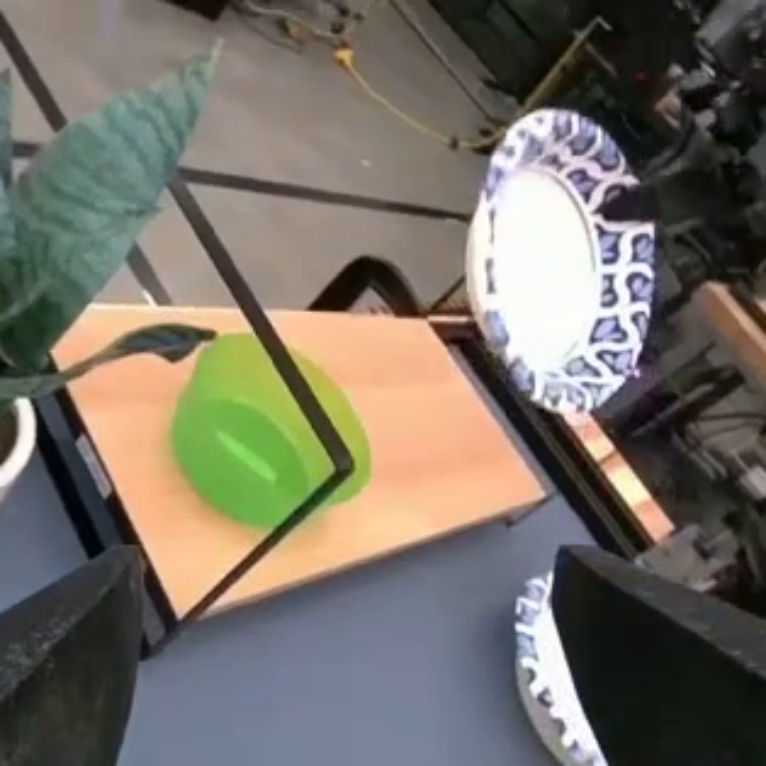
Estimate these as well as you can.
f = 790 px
**Question:** Looking at this picture, how long is the blue-patterned white bowl at (x=560, y=266)? Roughly is fine. Don't use digits.
**Answer:** Eight inches

**Question:** Guess how far the green bowl at (x=254, y=460) is from the lens. Roughly is fine. Don't use digits.
**Answer:** Sixteen inches

